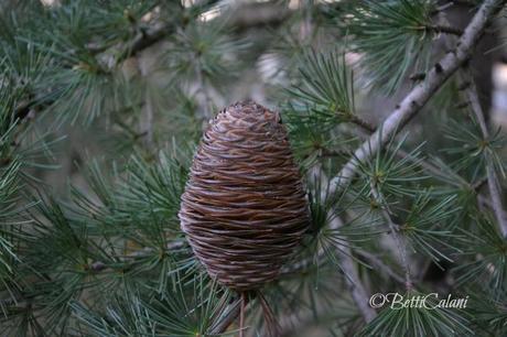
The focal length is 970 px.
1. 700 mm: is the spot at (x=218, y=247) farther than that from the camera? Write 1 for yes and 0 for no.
0
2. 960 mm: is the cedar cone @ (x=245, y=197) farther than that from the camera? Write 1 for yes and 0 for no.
0
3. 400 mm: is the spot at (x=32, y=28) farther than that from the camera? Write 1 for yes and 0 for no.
1
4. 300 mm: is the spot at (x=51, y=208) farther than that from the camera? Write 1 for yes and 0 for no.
1
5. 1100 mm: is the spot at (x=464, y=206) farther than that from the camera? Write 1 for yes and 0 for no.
0
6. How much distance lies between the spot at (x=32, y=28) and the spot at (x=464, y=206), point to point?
Around 316 mm, point to point.
